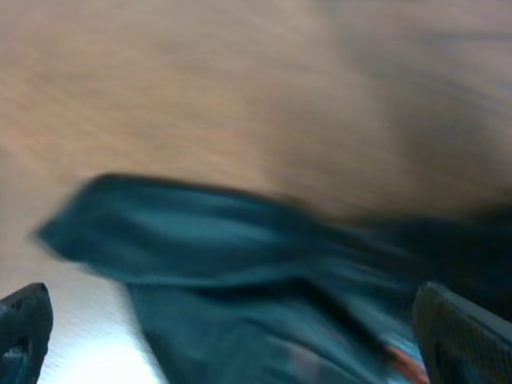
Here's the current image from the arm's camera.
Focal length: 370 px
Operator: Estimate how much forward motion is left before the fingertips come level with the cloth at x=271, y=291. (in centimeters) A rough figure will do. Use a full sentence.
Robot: The cloth at x=271, y=291 lies ahead of the gripper tips, along the gripper axis, by 14 centimeters.
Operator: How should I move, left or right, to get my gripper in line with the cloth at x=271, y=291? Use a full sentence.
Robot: Horizontally, the cloth at x=271, y=291 is offset from the gripper to the right.
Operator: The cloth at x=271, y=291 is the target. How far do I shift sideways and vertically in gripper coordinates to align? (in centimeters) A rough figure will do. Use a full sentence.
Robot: The gripper should go 3 centimeters to the right and 11 centimeters down.
